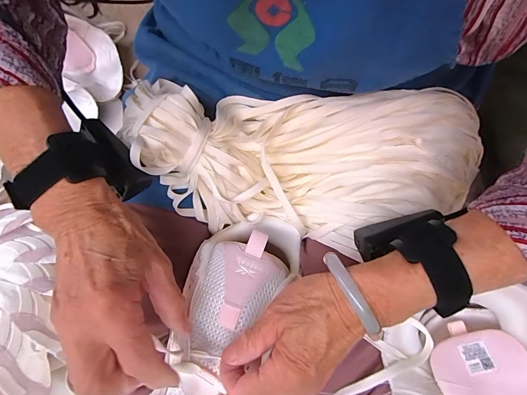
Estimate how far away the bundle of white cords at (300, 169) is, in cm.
31.7
